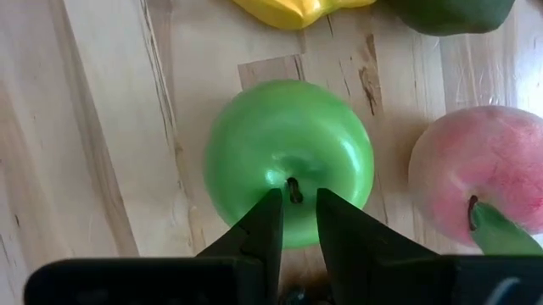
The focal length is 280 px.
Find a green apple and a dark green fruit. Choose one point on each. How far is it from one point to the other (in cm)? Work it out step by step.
Green apple: pixel (288, 157), depth: about 10.6 cm
Dark green fruit: pixel (449, 13), depth: about 12.9 cm
Gap across the image: about 10.3 cm
Depth gap = 12.9 - 10.6 = 2.3 cm
Distance = sqrt(gap across the image^2 + depth gap^2) = sqrt(10.3^2 + 2.3^2) = 10.6 cm
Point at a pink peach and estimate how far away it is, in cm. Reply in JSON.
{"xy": [487, 173], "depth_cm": 12.5}
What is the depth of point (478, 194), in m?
0.128
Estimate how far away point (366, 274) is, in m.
0.062
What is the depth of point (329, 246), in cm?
8.7
